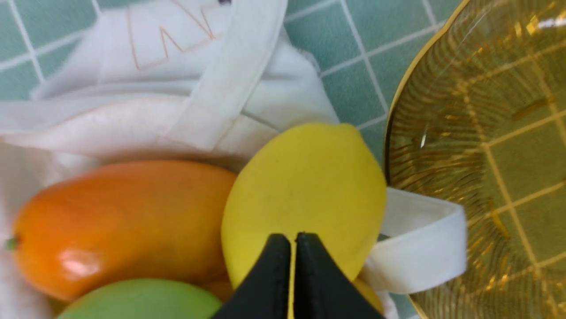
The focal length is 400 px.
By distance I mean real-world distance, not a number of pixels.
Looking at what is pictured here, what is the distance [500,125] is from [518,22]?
63mm

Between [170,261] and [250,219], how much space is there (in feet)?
0.137

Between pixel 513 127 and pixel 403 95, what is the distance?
0.248ft

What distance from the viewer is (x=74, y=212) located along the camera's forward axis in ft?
0.508

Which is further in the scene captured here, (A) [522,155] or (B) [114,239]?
(A) [522,155]

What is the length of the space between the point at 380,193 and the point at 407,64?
12.1 centimetres

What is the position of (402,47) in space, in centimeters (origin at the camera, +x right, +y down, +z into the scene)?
(7.3, -7.3, 24.9)

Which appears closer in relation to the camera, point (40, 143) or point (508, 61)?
point (40, 143)

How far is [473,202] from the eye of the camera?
0.243 m

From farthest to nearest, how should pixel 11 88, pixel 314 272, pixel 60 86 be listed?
1. pixel 11 88
2. pixel 60 86
3. pixel 314 272

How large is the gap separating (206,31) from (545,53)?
0.668 ft

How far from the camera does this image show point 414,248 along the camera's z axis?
16.3cm

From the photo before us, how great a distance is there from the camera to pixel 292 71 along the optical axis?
0.210 meters

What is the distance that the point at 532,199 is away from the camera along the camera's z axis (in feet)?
0.796

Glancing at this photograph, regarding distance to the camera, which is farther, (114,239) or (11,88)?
(11,88)

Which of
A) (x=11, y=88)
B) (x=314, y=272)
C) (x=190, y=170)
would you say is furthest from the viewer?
(x=11, y=88)

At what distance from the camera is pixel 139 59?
208mm

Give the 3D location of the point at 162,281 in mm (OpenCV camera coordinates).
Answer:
(-47, 45, 154)

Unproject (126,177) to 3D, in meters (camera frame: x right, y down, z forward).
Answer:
(-0.066, 0.006, 0.168)

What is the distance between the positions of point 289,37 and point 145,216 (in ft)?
0.475

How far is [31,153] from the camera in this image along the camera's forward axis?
0.187 m

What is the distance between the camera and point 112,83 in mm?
197

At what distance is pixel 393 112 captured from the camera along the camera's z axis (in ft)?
0.726
